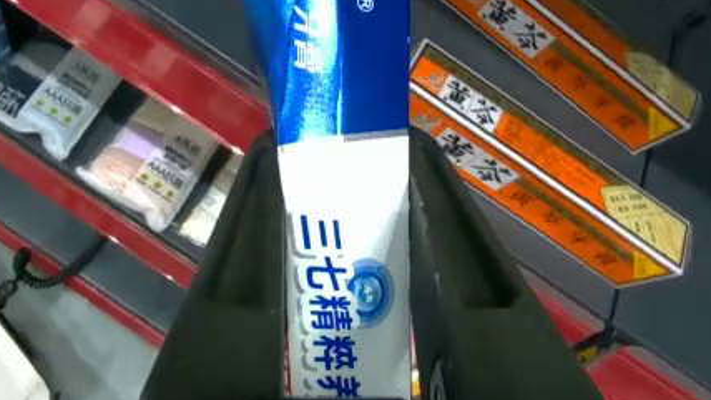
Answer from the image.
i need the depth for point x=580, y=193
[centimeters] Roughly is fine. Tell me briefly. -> 31 cm, roughly.
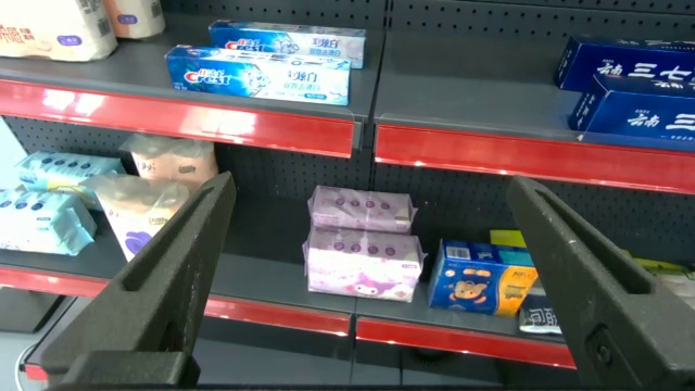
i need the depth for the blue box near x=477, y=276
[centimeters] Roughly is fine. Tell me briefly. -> 59 cm, roughly.
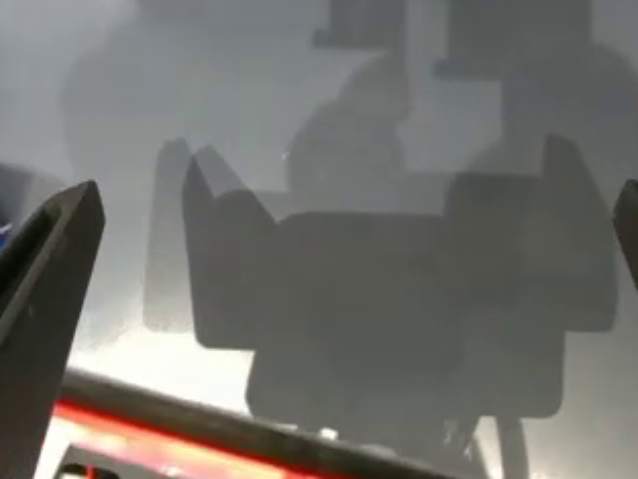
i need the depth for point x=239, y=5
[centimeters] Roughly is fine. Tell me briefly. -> 18 cm, roughly.
